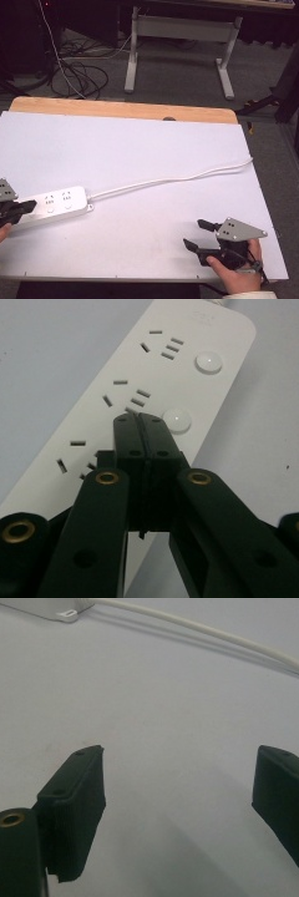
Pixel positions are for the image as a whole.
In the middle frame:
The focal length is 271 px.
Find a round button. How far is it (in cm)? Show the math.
Position in the image: (177, 420)
Endpoints: (172, 409), (184, 431)
Span in the image = √((184 - 172)² + (431 - 409)²) = 25 px
Physical span ≈ 1.3 cm
Depth = focal length · physical span / span in the image = 271 · 1.3 / 25 = 14.1 cm
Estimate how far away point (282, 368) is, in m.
0.187
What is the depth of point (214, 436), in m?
0.168
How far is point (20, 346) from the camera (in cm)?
20.4
